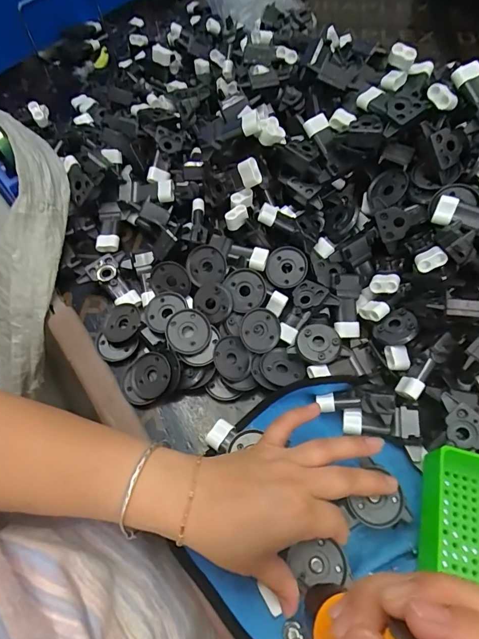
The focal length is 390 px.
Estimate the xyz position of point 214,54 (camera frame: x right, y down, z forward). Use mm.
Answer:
(-33, -347, 509)

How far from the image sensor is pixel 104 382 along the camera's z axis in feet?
1.224

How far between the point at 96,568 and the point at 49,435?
10.6cm

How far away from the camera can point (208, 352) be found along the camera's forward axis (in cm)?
37.1

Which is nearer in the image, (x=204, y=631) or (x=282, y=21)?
(x=204, y=631)

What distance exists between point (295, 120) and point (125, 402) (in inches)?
14.07

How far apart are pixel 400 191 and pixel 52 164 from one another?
0.376 metres

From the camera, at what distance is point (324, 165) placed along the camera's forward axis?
1.319ft

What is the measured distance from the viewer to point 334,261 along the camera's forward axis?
397 mm

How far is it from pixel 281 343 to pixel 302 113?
0.261 metres

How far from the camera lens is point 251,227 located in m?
0.406

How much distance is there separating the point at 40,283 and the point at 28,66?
466 mm

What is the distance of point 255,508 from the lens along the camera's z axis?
0.804 feet

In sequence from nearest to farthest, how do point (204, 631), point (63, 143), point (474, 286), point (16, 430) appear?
point (16, 430)
point (204, 631)
point (474, 286)
point (63, 143)

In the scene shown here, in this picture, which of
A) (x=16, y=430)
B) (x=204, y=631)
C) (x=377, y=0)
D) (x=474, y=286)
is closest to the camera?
(x=16, y=430)

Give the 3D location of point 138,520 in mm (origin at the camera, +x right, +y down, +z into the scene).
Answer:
(-63, 126, 246)

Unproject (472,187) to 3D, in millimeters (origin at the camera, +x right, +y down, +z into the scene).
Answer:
(213, -120, 357)

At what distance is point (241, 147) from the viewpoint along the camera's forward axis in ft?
1.349

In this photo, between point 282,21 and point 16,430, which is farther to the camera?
point 282,21

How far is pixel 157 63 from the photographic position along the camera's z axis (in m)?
0.506

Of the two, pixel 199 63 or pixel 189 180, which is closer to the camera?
pixel 189 180

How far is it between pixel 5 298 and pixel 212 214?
0.798ft

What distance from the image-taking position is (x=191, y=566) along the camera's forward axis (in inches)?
11.49
